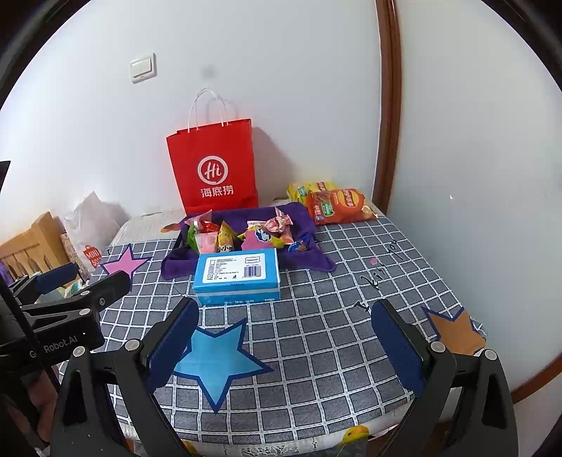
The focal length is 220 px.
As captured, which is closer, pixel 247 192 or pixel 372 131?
pixel 247 192

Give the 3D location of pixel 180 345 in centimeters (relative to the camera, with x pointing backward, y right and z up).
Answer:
(-8.3, -4.9, -4.9)

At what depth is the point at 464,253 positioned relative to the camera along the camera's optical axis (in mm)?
433

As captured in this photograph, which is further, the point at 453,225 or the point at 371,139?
the point at 371,139

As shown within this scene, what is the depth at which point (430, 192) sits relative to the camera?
0.545 meters

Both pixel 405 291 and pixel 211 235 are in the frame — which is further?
pixel 211 235

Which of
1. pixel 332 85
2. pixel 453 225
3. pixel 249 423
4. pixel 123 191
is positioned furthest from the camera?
pixel 123 191

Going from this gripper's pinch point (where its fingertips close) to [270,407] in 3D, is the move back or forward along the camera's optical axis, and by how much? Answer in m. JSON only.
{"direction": "forward", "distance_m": 0.103}

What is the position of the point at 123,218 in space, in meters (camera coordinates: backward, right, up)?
(-0.669, -0.634, 0.082)

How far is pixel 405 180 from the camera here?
0.658 meters

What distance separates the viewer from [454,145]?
0.399 metres

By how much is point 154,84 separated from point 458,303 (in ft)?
3.232

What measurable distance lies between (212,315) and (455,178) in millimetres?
663

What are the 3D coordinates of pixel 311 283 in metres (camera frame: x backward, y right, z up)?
(-0.425, 0.053, -0.089)

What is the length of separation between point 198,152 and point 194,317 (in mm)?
516

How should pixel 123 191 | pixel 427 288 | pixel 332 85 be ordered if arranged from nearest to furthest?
1. pixel 427 288
2. pixel 332 85
3. pixel 123 191

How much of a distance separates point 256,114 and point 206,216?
0.346 metres

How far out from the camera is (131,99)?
443 millimetres

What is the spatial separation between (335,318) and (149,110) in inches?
29.75

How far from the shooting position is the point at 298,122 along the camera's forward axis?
0.618m

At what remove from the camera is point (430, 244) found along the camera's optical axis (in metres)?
0.578

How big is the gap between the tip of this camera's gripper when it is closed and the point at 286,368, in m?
0.220

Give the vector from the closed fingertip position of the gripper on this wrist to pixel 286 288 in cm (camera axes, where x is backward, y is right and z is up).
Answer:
(-28.9, 0.2, -6.1)

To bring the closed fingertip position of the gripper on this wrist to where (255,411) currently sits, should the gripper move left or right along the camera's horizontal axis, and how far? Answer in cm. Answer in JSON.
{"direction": "left", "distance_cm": 4.2}

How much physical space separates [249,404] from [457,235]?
61.6 centimetres

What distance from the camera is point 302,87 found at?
1.798 ft

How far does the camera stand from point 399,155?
66.0 centimetres
